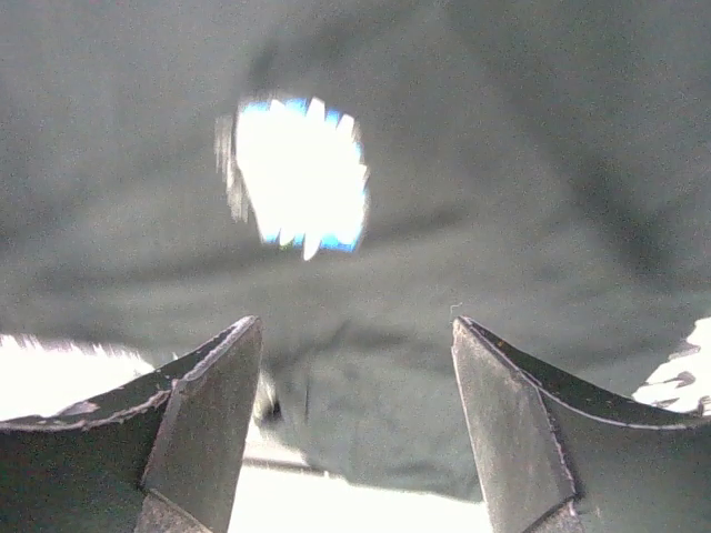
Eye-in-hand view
Q1. The surface at column 60, row 315 is less than 8.8 in from camera, true? Yes or no?
A1. no

Q2. Depth to the surface at column 244, row 474, please.
A2. 16.7 in

Q3. Compute the depth of the surface at column 522, row 462 in camera coordinates.
A3. 3.4 in

Q4. How far do you reckon the surface at column 522, row 462 is from the surface at column 191, row 163?
A4. 9.9 in

